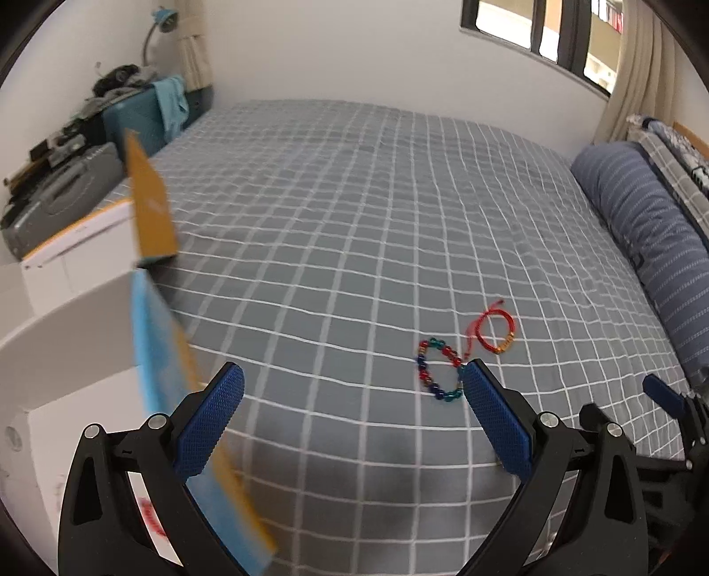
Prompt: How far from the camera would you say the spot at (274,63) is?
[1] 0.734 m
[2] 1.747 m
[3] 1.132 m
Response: [1]

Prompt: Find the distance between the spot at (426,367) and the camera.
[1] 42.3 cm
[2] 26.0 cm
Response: [2]

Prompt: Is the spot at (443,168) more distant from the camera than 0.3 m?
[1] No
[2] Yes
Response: [2]

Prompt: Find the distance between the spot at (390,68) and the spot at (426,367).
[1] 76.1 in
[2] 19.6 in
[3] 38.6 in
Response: [3]

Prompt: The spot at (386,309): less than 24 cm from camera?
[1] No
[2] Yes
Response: [1]

